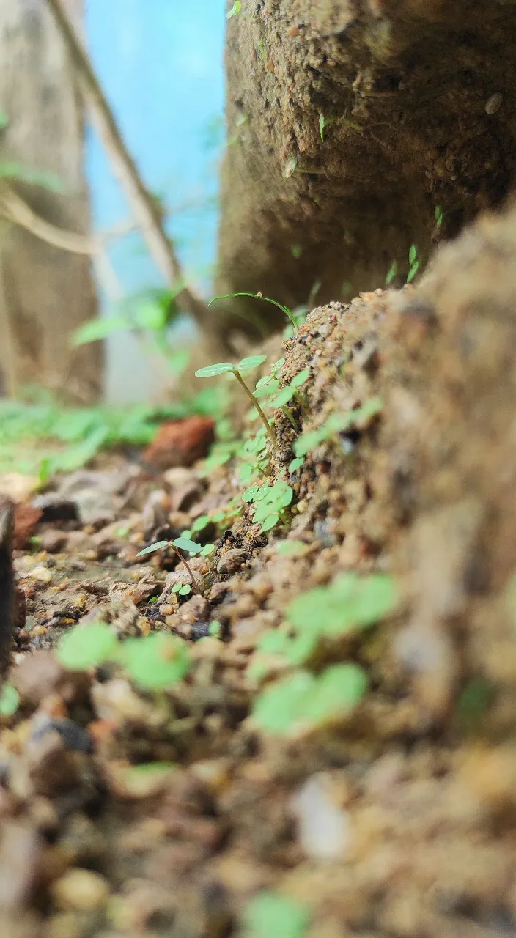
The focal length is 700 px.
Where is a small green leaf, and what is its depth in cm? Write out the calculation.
Position in the image: (310, 700)
Edge pixels: (254, 719), (367, 679)
Size in pixels = √((367 − 254)² + (719 − 679)²) = 120 px
Physical size ≈ 1.6 cm
Distance from the camera = focal length × physical size / size in pixels = 700 × 1.6 / 120 = 9.3 cm
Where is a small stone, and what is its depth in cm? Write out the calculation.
Position in the image: (321, 820)
Edge pixels: (310, 777), (332, 860)
Size in pixels = √((332 − 310)² + (860 − 777)²) = 86 px
Physical size ≈ 1.1 cm
Distance from the camera = focal length × physical size / size in pixels = 700 × 1.1 / 86 = 9.0 cm
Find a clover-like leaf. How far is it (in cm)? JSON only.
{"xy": [156, 660], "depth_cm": 10.0}
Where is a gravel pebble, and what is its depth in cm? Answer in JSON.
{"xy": [80, 890], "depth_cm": 8.7}
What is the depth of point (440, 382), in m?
0.100
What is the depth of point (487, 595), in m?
0.089
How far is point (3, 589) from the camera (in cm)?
13.9
